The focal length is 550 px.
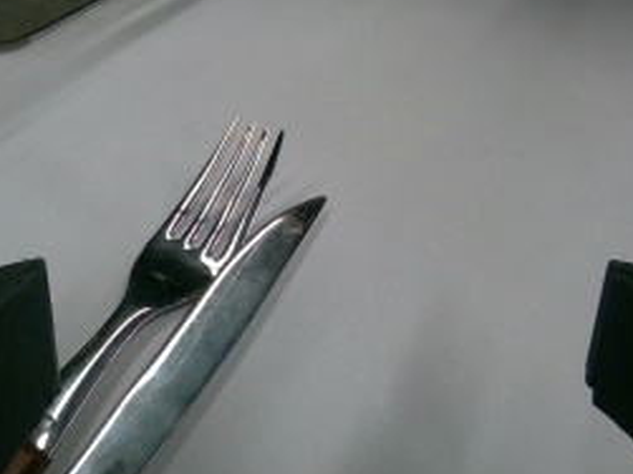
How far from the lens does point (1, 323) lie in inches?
2.64

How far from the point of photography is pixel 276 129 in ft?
0.641

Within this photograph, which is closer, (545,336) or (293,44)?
(545,336)

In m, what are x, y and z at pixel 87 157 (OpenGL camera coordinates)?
(-0.074, 0.026, -0.171)

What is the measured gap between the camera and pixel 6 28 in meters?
0.192

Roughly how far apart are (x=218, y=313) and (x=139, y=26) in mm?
142

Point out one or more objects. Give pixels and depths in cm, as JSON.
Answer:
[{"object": "knife", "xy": [197, 346], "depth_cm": 13.5}, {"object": "fork", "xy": [172, 253], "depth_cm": 15.1}]

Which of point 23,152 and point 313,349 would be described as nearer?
point 313,349

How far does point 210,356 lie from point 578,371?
9.9 cm

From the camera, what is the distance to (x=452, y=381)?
143 mm

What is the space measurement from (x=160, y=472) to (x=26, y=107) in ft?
0.439

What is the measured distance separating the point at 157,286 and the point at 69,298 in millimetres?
23

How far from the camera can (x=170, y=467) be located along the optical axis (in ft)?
0.382

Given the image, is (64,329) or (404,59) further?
(404,59)

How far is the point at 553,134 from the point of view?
222 mm

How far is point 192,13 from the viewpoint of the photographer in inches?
9.25

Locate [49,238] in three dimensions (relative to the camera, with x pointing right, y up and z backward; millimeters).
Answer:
(-76, 0, -149)

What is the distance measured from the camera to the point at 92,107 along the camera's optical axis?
0.612 feet
